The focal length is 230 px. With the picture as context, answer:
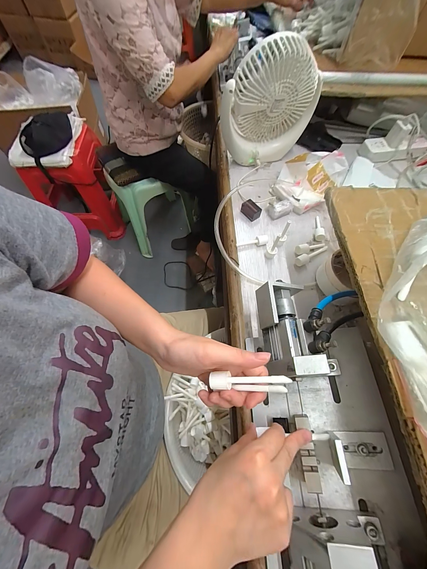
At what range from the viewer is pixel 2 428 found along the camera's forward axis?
5.75 inches

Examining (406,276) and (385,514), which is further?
(385,514)

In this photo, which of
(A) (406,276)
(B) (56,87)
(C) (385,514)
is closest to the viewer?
(A) (406,276)

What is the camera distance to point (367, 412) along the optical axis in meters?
0.28

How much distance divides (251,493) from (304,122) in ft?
2.11

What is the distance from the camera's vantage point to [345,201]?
1.055ft

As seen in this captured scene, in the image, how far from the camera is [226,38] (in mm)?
606

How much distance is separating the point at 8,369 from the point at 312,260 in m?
0.45

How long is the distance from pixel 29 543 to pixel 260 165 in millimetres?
655

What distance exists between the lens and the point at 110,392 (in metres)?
0.22

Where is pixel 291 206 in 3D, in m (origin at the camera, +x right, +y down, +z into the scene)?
(0.164, -0.166, 0.478)

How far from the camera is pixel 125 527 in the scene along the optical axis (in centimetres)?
35.4

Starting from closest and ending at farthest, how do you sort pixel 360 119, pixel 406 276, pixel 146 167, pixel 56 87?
pixel 406 276
pixel 360 119
pixel 146 167
pixel 56 87

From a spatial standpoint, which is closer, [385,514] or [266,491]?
[266,491]

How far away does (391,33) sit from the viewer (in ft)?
1.51

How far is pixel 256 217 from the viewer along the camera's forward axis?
48.2cm

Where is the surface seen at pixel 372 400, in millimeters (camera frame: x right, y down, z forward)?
(198, 144, 282)

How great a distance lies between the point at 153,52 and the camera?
543 mm

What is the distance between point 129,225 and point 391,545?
1.41 metres

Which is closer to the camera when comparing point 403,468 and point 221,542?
point 221,542

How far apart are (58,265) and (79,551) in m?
0.24

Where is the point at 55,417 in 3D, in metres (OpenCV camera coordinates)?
(-0.123, 0.104, 0.177)

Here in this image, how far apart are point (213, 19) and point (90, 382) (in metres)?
1.26
